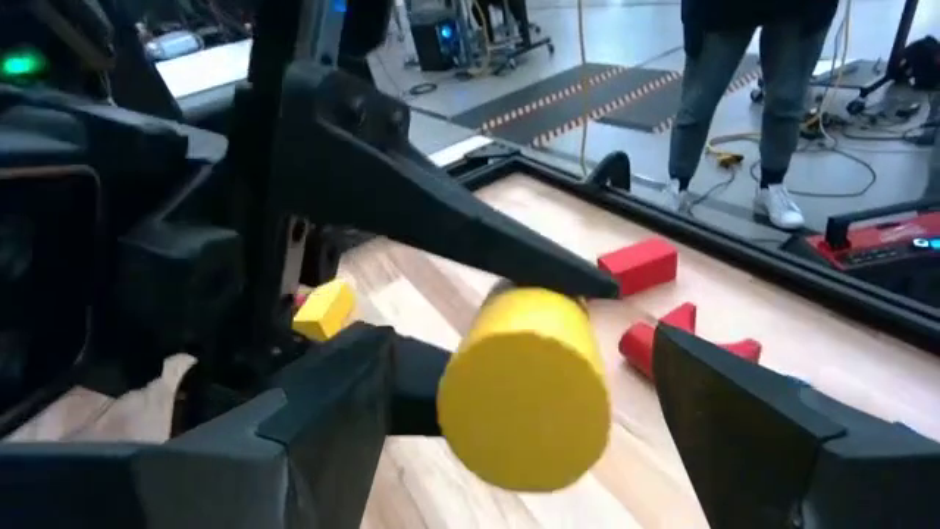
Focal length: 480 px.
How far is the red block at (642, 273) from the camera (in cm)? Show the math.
True span ~ 4.0 cm
Opposite edges: (633, 246), (648, 289)
Apparent span = sqrt((648 - 633)**2 + (289 - 246)**2) = 46 px
Depth = focal length * true span / apparent span = 480 * 4.0 / 46 = 41.7 cm
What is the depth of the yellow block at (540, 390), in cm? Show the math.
True span ~ 2.8 cm
Opposite edges: (439, 390), (607, 390)
Apparent span = 607 - 439 = 168 px
Depth = focal length * true span / apparent span = 480 * 2.8 / 168 = 8.0 cm
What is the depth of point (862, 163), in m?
2.153
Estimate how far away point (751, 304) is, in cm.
37.5
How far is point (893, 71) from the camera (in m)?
2.566
